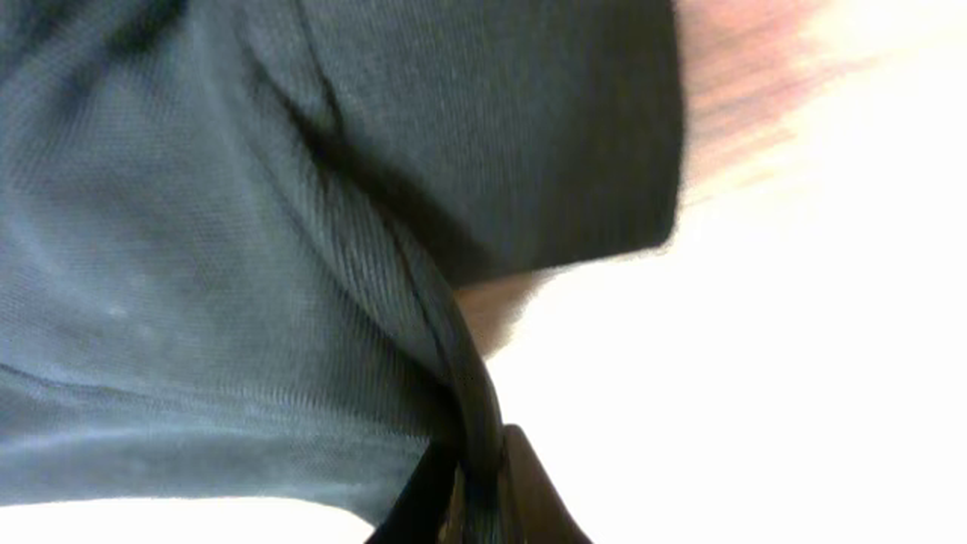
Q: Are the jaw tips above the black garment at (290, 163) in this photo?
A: No
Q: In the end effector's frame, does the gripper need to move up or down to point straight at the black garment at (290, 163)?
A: Up
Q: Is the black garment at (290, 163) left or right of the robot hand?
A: Left
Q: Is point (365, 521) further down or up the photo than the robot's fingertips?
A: Down
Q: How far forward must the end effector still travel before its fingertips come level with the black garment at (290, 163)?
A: Approx. 0.4 in
